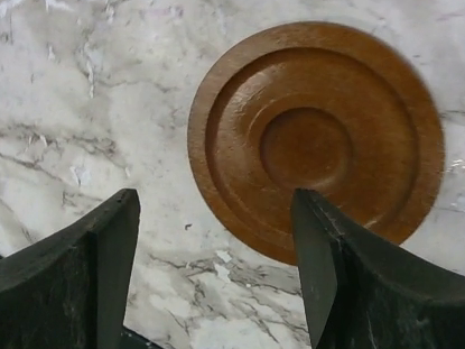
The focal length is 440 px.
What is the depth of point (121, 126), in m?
0.227
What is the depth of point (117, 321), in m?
0.118
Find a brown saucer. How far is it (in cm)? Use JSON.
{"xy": [312, 106], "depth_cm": 18.5}
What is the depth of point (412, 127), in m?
0.174
